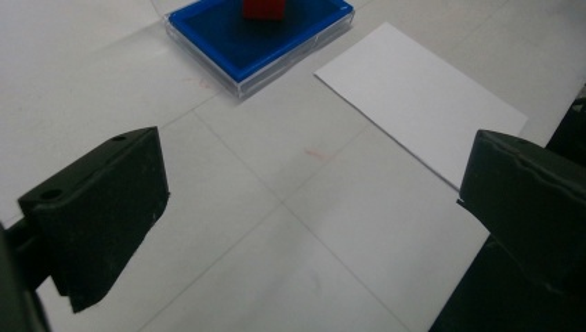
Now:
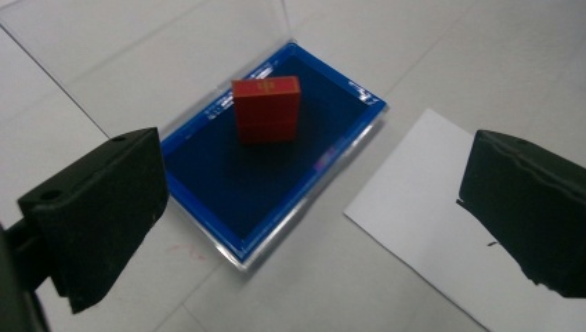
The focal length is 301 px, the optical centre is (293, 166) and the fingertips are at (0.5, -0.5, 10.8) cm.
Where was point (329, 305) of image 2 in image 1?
[298, 122]
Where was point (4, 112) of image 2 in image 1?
out of view
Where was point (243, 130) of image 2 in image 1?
[247, 3]
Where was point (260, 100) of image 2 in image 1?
out of view
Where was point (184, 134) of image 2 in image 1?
[202, 6]
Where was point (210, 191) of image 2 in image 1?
[218, 40]
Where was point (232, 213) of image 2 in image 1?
[233, 54]
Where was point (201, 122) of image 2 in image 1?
[216, 1]
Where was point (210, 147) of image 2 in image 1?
[221, 16]
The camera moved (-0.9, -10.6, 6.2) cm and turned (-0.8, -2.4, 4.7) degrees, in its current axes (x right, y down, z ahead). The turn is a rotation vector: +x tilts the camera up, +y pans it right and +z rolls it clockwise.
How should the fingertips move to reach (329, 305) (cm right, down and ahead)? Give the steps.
Match in image 1: (298, 122)
Lens distortion: small
Without the rotation = (298, 122) rotated by (0.8, 2.4, -4.7) degrees = (307, 117)
Parallax in y = 117 - 305 = -188 px
Pixels from centre = 117 - 166 = -49 px
Depth = (focal length × move down - pixels from centre × move ahead) / parallax = (301 × (-10.6) - (-49) × 6.2) / (-188) = (-3190.6 - (-303.8)) / (-188) = -2886.8 / (-188) = 15.4 cm
Right of the camera = (x - centre x) × depth / focal length = (329 - 293) × 15.4 / 301 = 1.8 cm
Down from the camera = (y - centre y) × depth / focal length = (305 - 166) × 15.4 / 301 = 7.1 cm
Offset = (right, down, depth) - fingertips = (1.8, 7.1, 15.4) - (0.5, -0.5, 10.8) = (1.3, 7.6, 4.6) cm
Would the fingertips close on that exact spot? no
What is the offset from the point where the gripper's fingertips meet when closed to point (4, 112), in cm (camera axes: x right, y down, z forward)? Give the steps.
Match in image 1: out of view, so can't triangulate
Depth by eye ≈ 19.4 cm
Right of the camera ≈ -18.8 cm
Down from the camera ≈ -3.5 cm
Offset = (right, down, depth) - fingertips = (-18.8, -3.5, 19.4) - (0.5, -0.5, 10.8) = (-19.3, -3.0, 8.6) cm
Would the fingertips close on that exact spot? no
